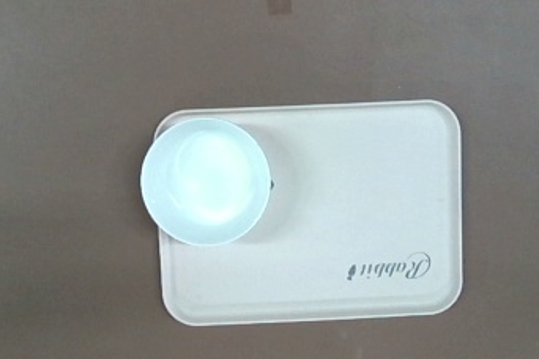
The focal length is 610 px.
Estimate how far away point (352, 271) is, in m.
0.62
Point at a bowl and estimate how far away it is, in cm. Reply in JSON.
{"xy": [205, 181], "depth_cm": 59.8}
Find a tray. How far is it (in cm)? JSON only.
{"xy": [364, 230], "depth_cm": 62.0}
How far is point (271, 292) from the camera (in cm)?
62.5
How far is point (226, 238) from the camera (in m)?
0.58
